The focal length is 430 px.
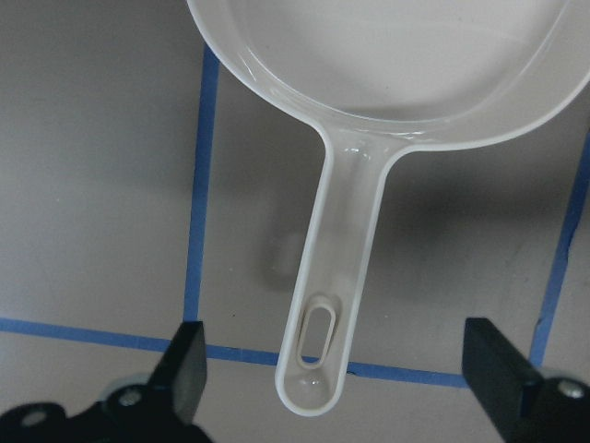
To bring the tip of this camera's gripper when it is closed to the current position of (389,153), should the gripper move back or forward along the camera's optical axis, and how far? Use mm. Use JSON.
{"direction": "forward", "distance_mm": 53}

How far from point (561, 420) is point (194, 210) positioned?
230 millimetres

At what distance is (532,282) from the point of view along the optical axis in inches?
11.22

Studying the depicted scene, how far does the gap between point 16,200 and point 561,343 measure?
37.5cm

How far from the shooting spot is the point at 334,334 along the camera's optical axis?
0.206 metres

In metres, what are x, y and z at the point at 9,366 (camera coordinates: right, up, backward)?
(-0.205, -0.102, -0.300)

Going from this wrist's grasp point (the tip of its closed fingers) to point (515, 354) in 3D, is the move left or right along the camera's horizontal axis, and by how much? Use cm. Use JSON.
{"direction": "right", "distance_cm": 4.6}

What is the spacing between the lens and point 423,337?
0.293m

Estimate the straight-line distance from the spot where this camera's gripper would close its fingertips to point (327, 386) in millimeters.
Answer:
52

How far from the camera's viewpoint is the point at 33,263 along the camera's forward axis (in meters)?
0.285

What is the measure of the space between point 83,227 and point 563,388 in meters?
0.273

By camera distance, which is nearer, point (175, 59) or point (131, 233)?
point (175, 59)

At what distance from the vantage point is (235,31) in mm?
243

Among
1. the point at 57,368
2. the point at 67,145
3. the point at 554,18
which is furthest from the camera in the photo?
the point at 57,368

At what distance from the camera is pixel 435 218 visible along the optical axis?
27.6 centimetres

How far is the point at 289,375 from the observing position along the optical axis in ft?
0.651

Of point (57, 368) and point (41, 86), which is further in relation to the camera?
point (57, 368)

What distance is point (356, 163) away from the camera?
212 mm

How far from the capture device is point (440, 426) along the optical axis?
30.7cm

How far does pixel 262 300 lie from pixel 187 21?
0.585 ft

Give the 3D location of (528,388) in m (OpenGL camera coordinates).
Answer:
(0.056, -0.042, -0.107)

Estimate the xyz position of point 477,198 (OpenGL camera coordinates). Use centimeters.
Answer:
(11.1, 1.4, -27.4)

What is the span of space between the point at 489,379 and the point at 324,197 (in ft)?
0.360

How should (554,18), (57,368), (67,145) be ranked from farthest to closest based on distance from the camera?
(57,368)
(67,145)
(554,18)

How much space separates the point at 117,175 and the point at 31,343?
0.135 meters

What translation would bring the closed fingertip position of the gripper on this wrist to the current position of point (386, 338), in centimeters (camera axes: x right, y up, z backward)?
(4.6, -4.1, -13.4)

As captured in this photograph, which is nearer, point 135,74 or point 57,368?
point 135,74
